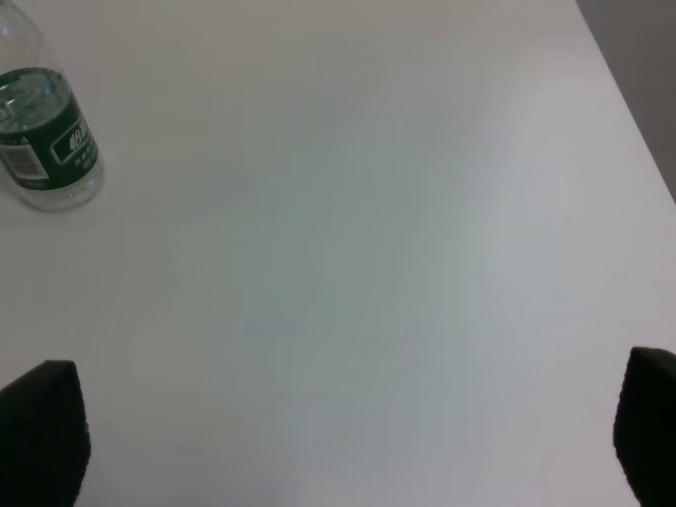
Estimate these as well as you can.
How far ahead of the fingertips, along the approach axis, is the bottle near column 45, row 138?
27.9cm.
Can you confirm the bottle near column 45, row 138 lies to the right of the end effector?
No.
